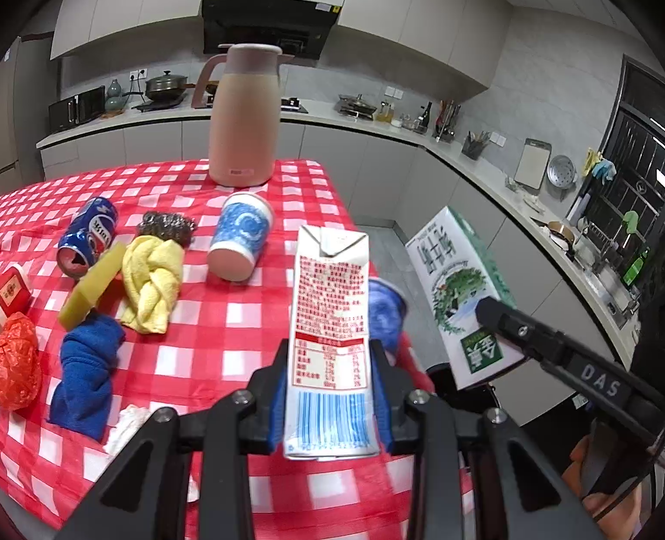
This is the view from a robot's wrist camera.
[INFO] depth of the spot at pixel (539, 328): 10.0 cm
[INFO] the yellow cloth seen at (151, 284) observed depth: 21.6 cm
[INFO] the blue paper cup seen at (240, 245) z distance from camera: 25.5 cm
